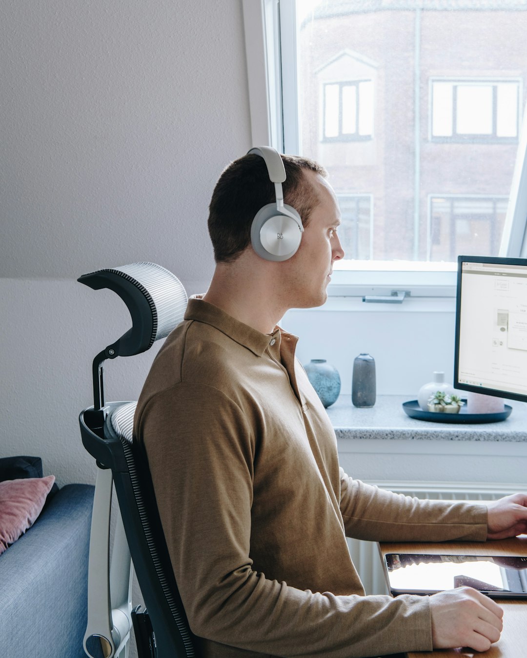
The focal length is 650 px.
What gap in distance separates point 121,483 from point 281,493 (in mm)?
246

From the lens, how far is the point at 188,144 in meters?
1.79

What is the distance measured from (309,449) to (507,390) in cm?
80

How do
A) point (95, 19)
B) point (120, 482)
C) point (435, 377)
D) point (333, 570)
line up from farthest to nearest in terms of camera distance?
point (435, 377) > point (95, 19) > point (333, 570) > point (120, 482)

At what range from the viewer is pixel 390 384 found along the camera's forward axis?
223cm

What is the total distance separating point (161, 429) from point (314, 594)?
0.32m

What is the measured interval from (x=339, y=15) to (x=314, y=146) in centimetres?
39

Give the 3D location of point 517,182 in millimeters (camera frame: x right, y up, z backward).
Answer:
(807, 466, -2062)

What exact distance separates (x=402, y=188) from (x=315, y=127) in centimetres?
35

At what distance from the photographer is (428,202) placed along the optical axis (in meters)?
2.15

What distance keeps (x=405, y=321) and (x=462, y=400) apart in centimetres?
33

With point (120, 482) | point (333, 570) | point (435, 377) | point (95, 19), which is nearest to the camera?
point (120, 482)

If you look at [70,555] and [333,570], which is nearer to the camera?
[333,570]

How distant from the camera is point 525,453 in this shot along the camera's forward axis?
1869 millimetres

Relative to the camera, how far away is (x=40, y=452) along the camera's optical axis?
2.16 meters

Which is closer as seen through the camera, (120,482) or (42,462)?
(120,482)

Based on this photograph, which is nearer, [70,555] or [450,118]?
[70,555]

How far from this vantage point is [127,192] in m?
1.89

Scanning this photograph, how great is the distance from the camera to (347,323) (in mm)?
2215

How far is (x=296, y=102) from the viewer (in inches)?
78.0

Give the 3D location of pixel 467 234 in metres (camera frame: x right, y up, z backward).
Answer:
(0.68, 0.32, -2.17)

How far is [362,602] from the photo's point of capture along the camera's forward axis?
895 millimetres

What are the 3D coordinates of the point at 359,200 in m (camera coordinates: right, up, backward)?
(0.32, 0.43, -2.17)
